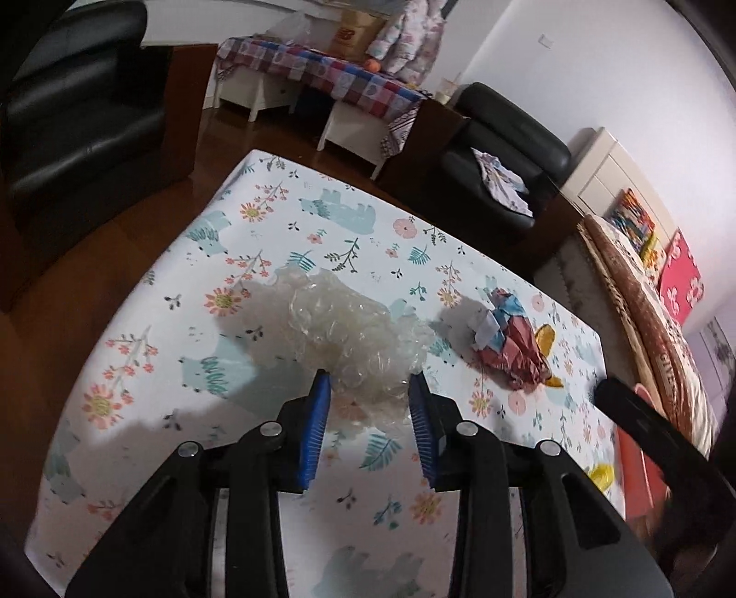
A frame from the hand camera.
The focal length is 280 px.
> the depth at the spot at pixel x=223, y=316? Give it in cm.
14.3
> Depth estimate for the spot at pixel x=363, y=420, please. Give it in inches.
5.4
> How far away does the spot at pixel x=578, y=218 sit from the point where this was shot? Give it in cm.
101.3
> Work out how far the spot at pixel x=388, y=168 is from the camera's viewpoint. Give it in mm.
1260
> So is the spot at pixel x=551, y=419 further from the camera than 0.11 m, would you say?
yep
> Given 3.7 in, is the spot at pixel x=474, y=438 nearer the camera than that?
yep
